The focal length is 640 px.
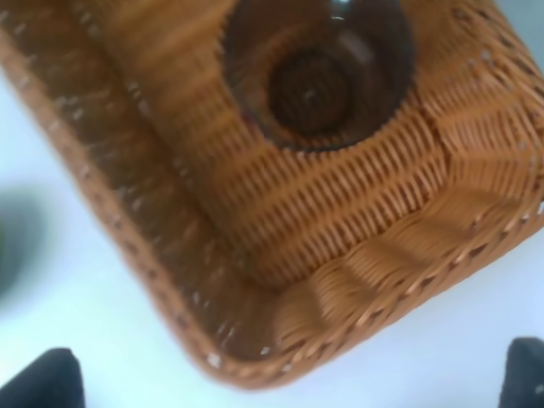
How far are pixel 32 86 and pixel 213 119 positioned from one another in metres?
0.091

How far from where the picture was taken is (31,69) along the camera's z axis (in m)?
0.293

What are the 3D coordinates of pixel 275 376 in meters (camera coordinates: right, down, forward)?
(0.001, 0.075, 0.282)

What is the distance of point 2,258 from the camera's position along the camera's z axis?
1.176 ft

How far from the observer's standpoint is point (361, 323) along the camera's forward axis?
0.921ft

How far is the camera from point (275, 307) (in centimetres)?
33.0

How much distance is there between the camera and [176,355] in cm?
35.4

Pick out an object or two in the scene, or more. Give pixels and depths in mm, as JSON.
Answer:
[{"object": "basket", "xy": [370, 282], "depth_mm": 299}]

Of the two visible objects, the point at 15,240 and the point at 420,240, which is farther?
the point at 15,240

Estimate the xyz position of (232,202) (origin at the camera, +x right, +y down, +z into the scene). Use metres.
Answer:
(-0.021, -0.001, 0.339)

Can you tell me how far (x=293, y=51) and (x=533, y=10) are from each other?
133mm

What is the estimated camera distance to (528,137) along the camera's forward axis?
288 mm

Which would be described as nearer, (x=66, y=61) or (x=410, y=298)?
(x=410, y=298)

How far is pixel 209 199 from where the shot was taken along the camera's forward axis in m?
0.340

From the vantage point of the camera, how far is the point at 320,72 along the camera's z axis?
334mm

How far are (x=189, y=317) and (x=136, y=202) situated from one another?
0.193 ft

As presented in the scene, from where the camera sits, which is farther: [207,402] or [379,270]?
[207,402]

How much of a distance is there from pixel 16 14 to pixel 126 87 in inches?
2.47
